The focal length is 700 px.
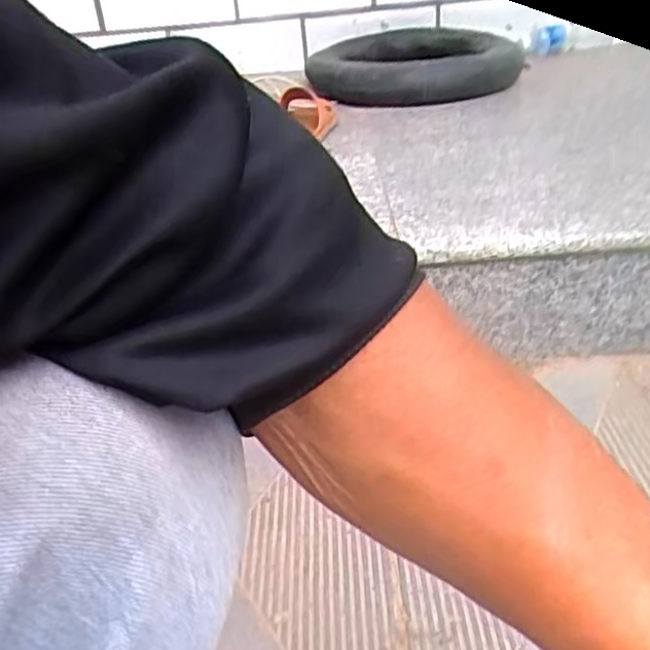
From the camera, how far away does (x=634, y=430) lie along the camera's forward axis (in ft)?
2.295

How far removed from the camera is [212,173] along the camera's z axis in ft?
0.548

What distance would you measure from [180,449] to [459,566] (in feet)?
0.315

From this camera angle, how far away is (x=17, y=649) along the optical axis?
0.525ft

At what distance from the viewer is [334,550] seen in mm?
591

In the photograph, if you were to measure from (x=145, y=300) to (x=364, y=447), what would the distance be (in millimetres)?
77

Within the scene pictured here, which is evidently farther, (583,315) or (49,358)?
(583,315)

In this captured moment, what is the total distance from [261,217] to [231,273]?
1.6cm

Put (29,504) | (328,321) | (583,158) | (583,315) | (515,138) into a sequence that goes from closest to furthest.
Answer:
(29,504) → (328,321) → (583,315) → (583,158) → (515,138)

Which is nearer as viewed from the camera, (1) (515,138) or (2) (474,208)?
(2) (474,208)

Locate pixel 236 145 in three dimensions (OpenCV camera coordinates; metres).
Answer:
(-0.022, -0.045, 0.175)

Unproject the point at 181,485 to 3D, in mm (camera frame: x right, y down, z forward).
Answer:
(-36, 41, 177)

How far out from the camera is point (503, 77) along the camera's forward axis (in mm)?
1301

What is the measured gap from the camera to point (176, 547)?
0.566ft

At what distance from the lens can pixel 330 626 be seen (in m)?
0.528

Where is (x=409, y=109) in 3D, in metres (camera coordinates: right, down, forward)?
(0.151, -0.382, 1.235)

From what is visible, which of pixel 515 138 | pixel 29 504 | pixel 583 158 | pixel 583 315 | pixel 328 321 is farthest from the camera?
pixel 515 138

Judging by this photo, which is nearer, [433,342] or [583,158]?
[433,342]

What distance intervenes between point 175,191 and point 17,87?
0.038 metres

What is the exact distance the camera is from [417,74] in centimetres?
119.9

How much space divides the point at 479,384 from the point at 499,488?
3.0 centimetres

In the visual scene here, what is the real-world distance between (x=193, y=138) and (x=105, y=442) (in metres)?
0.074

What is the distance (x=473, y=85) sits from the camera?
1284 millimetres
